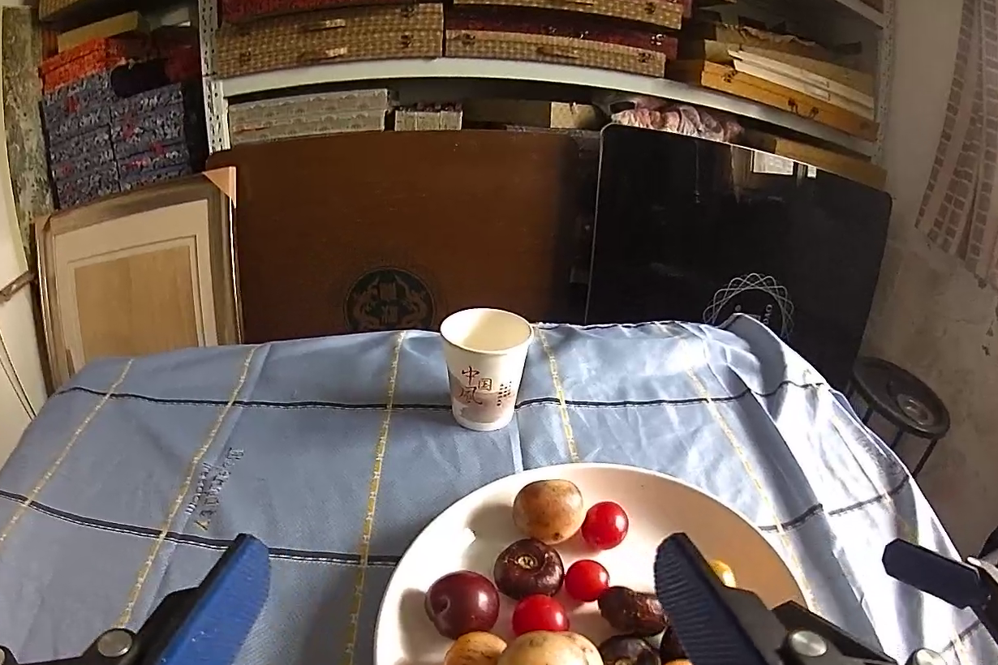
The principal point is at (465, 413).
Query: Locate the white paper cup in 3D relative to the camera. Output x, y, z in centimeters, where the axes are x right, y down, z forward.
Result: 1.8, -2.6, 37.9
